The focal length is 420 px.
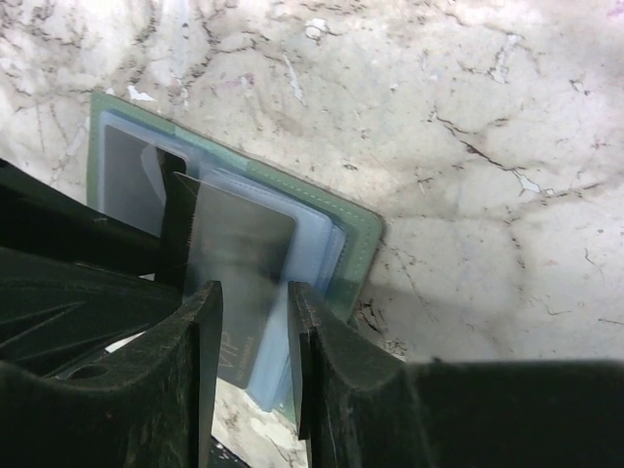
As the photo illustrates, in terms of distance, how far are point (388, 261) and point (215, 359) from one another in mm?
67

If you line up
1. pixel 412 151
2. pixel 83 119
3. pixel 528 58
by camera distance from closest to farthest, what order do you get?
pixel 528 58, pixel 412 151, pixel 83 119

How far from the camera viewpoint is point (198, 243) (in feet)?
0.547

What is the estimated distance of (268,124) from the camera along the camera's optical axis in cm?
15.9

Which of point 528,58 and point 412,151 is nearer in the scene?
point 528,58

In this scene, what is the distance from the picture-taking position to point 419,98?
5.09 inches

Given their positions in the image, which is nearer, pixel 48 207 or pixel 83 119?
pixel 48 207

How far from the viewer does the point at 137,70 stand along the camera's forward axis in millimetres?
187

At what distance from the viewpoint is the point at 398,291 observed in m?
0.151

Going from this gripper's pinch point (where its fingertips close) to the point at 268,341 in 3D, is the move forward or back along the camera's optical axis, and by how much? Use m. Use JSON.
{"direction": "forward", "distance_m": 0.019}

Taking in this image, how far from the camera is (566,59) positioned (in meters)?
0.109

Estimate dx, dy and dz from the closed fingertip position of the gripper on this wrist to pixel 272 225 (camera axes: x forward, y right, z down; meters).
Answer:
(0.005, 0.005, -0.022)

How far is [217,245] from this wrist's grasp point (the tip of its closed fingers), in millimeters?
28

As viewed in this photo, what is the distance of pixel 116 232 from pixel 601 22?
0.166 metres

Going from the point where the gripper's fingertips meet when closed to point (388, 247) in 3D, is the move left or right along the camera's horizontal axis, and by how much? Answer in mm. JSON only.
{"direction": "right", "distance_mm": 46}

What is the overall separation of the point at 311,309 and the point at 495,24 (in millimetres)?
89

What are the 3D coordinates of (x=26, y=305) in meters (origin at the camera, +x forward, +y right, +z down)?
(0.133, -0.096, 0.024)

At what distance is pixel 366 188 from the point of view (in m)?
0.146

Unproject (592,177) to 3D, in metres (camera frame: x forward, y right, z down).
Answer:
(0.113, 0.071, -0.014)

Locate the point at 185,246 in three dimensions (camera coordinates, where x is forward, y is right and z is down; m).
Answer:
(0.170, -0.052, 0.005)

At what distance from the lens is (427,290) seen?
0.145 m

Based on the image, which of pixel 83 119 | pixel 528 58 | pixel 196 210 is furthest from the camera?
pixel 83 119

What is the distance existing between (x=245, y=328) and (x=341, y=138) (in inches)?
3.25

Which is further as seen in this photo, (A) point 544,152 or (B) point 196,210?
(B) point 196,210

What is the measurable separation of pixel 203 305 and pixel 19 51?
229mm

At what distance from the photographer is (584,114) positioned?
111 millimetres

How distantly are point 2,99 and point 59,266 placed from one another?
0.658 feet
